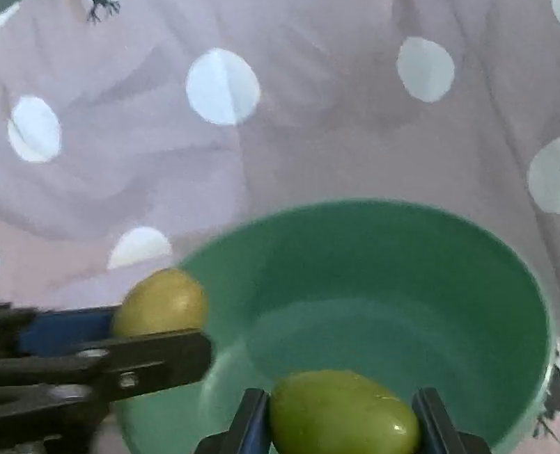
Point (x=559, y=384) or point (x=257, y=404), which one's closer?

point (x=257, y=404)

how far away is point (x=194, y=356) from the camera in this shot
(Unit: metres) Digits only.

0.139

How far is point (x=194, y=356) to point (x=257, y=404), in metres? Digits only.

0.041

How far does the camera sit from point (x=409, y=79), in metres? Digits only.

0.391

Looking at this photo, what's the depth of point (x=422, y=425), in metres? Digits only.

0.093

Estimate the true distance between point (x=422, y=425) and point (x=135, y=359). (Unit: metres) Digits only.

0.083

